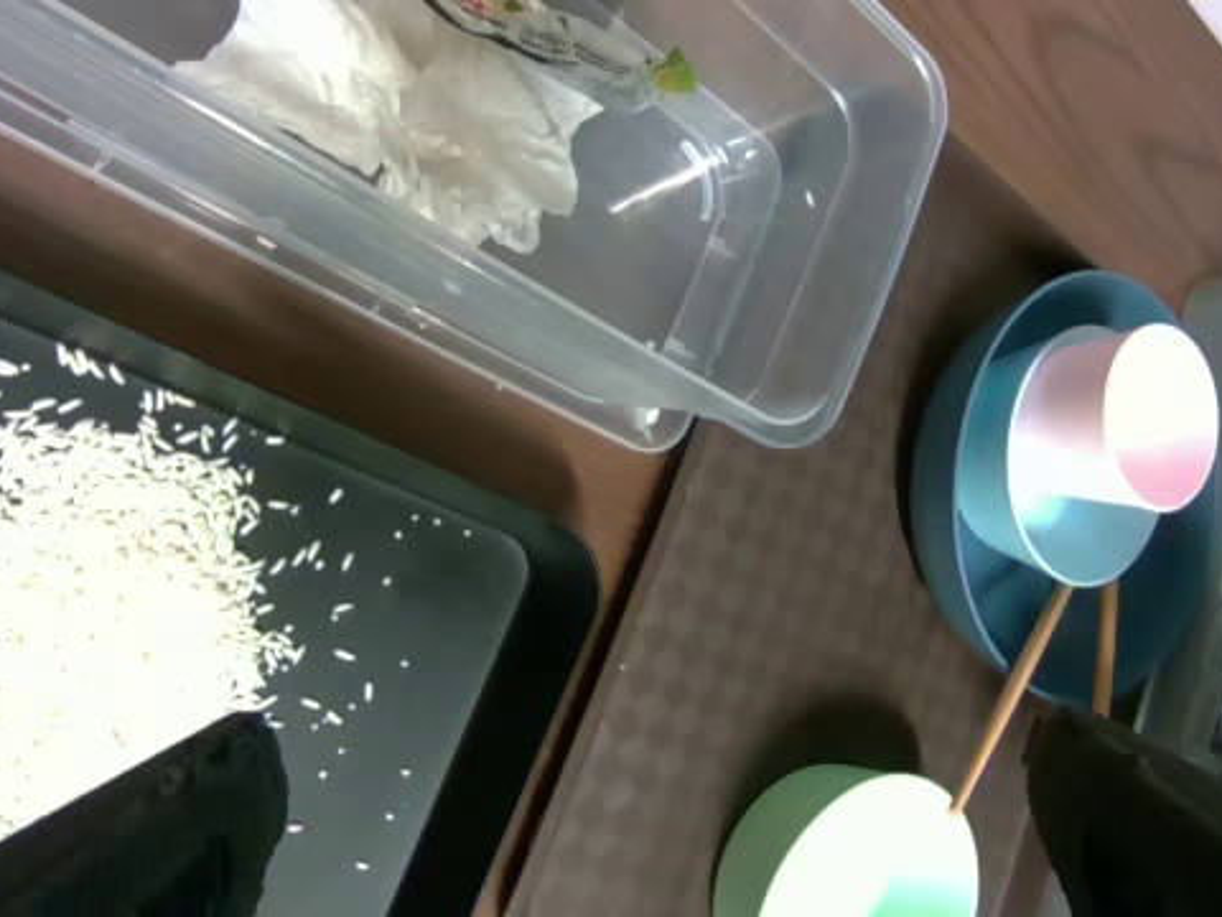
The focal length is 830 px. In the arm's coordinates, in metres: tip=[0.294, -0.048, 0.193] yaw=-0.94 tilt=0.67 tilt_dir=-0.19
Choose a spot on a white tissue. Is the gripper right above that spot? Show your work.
White tissue: at (403, 103)
Where the gripper would land: (335, 550)
Error right in the image ≈ 0.012 m
Error up in the image ≈ 0.134 m
Image right, in the arm's axes = (cos(yaw), sin(yaw)) = (cos(-0.94), sin(-0.94)) = (0.590, -0.808)
Image up, in the arm's axes = (-sin(yaw), cos(yaw)) = (0.808, 0.590)
Move = error right × image right + error up × image up = 0.012 × (0.590, -0.808) + 0.134 × (0.808, 0.590) = (0.115, 0.069) m
New position = tip + move = (0.294, -0.048) + (0.115, 0.069) = (0.409, 0.021) m
Length of the move = √(0.115² + 0.069²) = 0.134 m
Lined up (within 0.02 m)? 0.134 ≥ 0.02, so no
